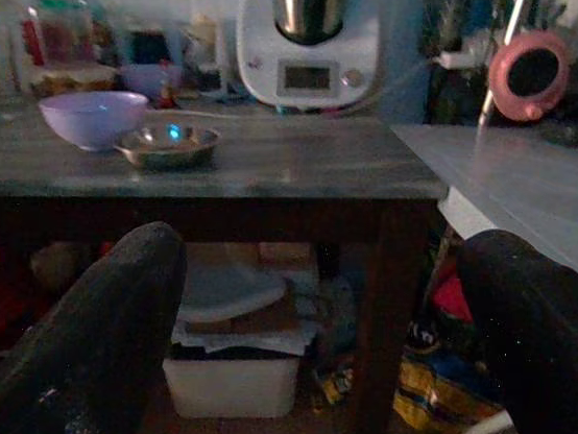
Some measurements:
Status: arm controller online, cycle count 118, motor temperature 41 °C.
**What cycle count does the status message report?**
The reported cycle count is 118.

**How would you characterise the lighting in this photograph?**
Dim and uneven

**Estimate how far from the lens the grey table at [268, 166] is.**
54.0 centimetres.

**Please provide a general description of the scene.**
A table with a grey top and a dark wooden frame holds a purple bowl, a shallow metal dish and a white appliance with a small display. A lighter surface adjoins it on the right, with a round pink object above it. Below the table are a white container and assorted stored items, while two dark gripper fingers extend into the foreground.

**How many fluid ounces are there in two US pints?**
32 US fluid ounces

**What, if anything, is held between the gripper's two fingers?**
Nothing; the gripper is empty

